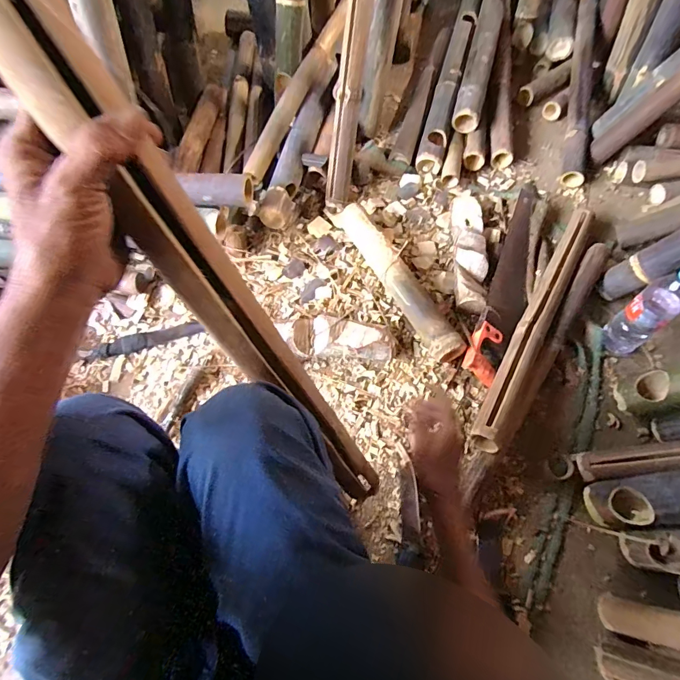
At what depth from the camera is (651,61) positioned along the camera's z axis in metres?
1.013

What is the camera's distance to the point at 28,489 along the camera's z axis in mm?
298

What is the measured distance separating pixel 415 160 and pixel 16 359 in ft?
3.317

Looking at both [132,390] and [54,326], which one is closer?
[54,326]

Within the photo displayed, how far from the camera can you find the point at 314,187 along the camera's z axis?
102.6cm

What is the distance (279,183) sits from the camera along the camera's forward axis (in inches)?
36.01

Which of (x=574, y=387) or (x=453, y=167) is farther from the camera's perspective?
(x=453, y=167)

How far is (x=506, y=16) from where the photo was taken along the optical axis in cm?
120.7

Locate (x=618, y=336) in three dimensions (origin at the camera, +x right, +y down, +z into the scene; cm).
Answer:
(55.5, -0.7, 81.5)

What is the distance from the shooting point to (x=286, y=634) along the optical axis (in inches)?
14.85

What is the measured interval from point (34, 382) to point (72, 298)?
6.3cm

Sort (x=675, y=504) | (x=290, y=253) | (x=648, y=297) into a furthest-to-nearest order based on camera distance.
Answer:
(x=290, y=253), (x=648, y=297), (x=675, y=504)

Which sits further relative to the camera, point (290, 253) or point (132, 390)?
point (290, 253)

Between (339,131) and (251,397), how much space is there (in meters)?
0.780

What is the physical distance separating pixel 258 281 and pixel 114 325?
31.3 centimetres

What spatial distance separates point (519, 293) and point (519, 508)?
443 millimetres

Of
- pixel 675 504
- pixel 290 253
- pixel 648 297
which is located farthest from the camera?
pixel 290 253

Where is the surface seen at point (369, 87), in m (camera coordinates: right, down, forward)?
(0.074, -0.636, 1.029)

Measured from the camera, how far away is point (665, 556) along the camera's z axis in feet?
2.016

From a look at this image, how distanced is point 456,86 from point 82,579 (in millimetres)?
1275

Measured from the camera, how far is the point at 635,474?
640mm

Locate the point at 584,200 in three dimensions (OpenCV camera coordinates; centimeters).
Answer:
(61.3, -35.0, 102.2)

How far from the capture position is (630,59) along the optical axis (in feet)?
3.502
